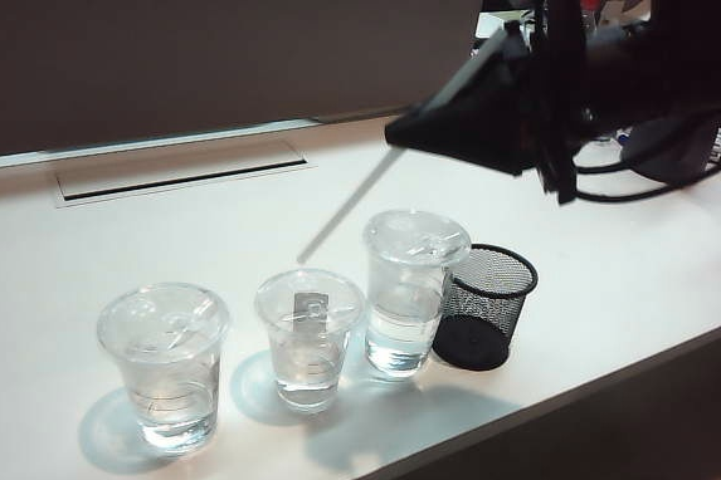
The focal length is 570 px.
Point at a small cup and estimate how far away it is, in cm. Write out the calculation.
Location: (308, 307)
Edge pixels: (279, 393), (320, 270)
Span in the image = √((320 - 279)² + (393 - 270)²) = 130 px
True span ≈ 11.9 cm
Distance = focal length · true span / span in the image = 570 · 11.9 / 130 = 52.2 cm
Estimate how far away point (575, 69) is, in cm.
31.7
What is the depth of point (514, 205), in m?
0.879
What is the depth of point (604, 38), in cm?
32.1
